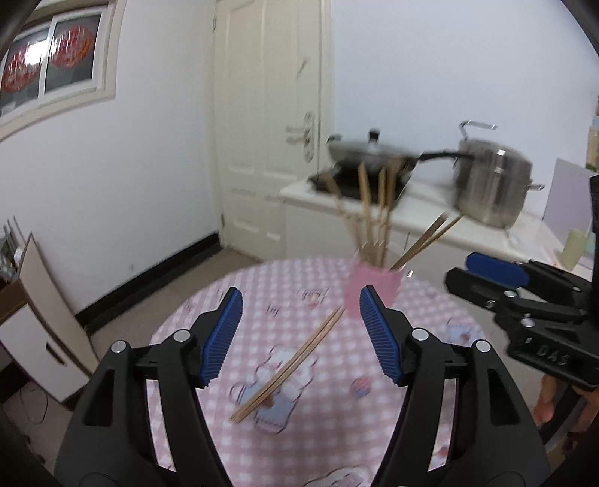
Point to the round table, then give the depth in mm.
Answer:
[262, 324], 341 mm

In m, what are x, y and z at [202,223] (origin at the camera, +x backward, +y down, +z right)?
(-1.702, -0.059, -0.775)

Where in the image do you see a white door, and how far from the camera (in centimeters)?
(270, 123), 118.3 centimeters

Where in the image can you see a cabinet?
(41, 329)

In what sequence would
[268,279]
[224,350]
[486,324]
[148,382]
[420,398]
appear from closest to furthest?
[420,398] → [224,350] → [148,382] → [268,279] → [486,324]

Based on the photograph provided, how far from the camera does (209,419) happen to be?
0.631 feet

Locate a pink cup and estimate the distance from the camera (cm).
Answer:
(382, 282), 30.2 cm

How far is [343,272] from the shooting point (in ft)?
1.52

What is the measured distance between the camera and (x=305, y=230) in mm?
698

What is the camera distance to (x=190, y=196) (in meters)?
1.54

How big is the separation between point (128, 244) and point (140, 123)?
76.8 cm

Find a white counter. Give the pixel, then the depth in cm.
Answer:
(423, 209), 60.8 cm

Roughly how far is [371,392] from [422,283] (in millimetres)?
264

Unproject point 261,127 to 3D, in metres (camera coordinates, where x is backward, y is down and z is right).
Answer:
(-1.225, -0.591, -0.230)

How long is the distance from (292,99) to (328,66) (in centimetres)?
25.9

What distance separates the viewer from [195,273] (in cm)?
153.7

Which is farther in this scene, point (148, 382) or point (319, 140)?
point (319, 140)

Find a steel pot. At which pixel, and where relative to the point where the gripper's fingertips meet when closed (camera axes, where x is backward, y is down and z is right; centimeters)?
(494, 183), offset (-33.2, -16.5, 53.2)

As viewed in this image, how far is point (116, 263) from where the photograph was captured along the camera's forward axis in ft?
3.70

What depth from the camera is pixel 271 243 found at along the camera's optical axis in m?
1.55

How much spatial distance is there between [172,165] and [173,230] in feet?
1.53

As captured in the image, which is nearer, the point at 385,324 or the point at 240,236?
the point at 385,324

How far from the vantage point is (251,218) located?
1573 mm
